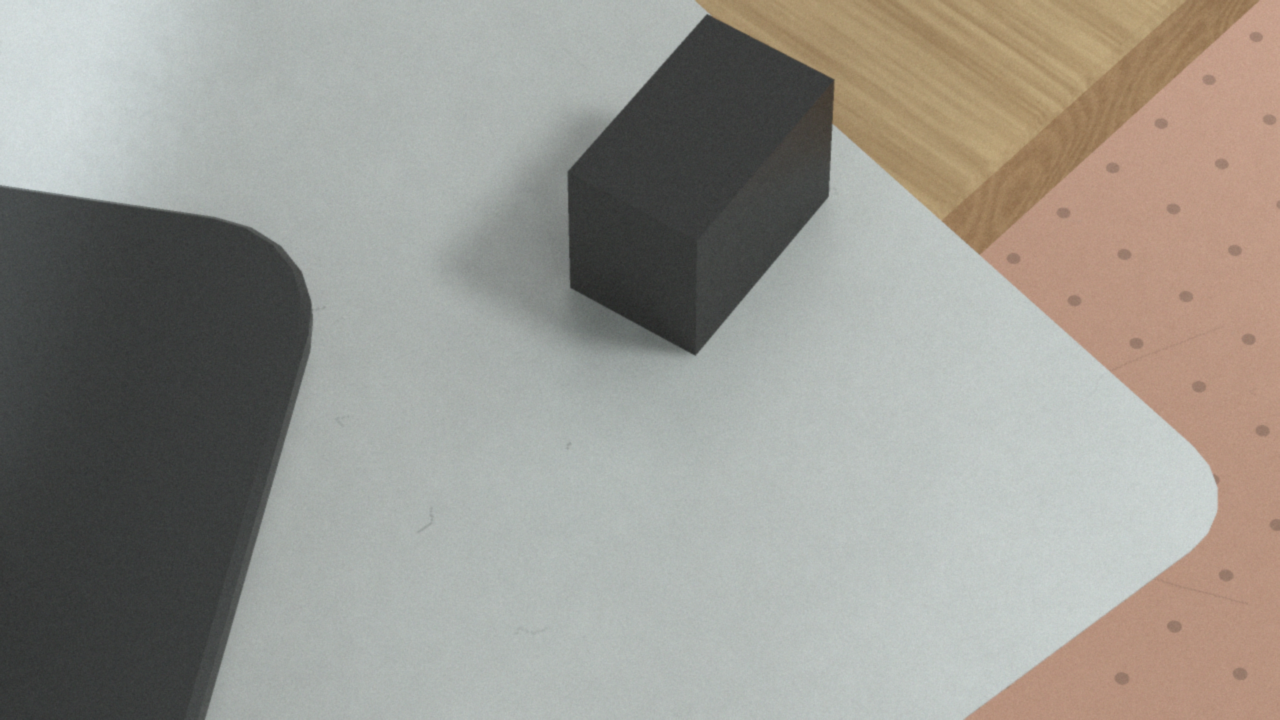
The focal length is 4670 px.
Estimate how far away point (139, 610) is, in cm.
89.5
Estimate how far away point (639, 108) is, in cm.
93.3
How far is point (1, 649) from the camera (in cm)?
89.0
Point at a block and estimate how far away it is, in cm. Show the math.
Position in the image: (700, 183)
Edge pixels: (599, 302), (800, 62)
Span in the image = sqrt((800 - 599)^2 + (302 - 62)^2) = 313 px
Actual span ≈ 6.3 cm
Depth = focal length * actual span / span in the image = 4670 * 6.3 / 313 = 94.0 cm
